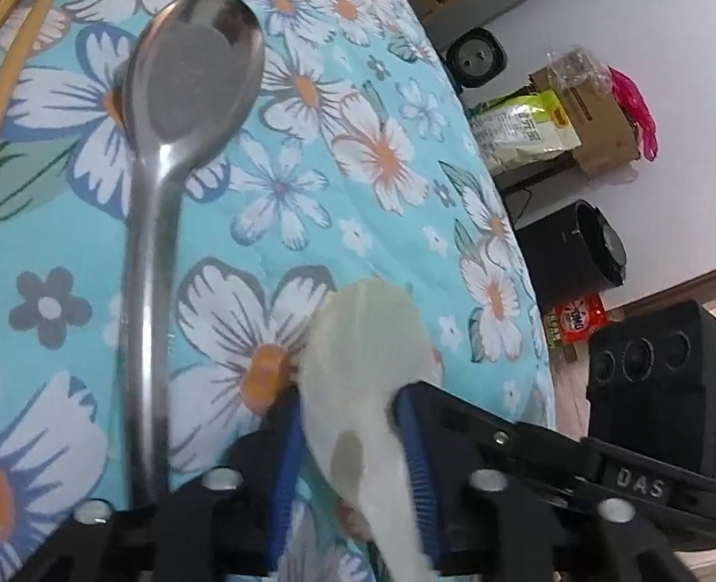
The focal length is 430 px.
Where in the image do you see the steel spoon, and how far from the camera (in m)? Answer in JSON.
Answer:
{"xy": [181, 122], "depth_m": 0.111}

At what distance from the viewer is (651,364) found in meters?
0.17

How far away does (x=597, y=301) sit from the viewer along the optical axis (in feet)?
5.21

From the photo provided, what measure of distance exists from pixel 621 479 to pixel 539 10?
2.45 metres

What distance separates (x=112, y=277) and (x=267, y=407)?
52 mm

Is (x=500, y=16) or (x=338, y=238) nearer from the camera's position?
(x=338, y=238)

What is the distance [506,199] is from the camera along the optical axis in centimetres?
190.1

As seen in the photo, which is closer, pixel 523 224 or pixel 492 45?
pixel 492 45

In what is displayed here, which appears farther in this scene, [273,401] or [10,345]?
[273,401]

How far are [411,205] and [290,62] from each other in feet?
0.29

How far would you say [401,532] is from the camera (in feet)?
0.41

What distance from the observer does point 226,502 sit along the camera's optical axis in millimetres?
69

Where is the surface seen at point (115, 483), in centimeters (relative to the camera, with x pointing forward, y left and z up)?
(7.3, 5.1, -4.0)

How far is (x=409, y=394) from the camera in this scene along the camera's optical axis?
12.8cm

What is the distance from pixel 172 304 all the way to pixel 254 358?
2.7 centimetres

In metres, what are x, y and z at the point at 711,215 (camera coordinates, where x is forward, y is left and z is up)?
(1.382, -1.554, 0.340)

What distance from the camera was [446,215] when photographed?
0.23 metres

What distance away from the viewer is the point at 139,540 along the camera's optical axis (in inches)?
2.37
